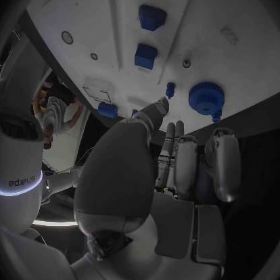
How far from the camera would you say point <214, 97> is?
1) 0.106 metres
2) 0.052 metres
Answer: 1
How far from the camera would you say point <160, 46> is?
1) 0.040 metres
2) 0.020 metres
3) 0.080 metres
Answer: 3
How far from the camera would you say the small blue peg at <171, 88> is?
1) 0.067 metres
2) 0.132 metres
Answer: 2
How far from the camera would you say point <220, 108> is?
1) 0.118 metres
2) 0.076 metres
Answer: 1
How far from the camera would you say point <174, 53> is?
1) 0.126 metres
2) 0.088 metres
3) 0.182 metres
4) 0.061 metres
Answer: 2
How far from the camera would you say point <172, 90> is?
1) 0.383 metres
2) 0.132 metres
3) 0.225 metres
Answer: 2
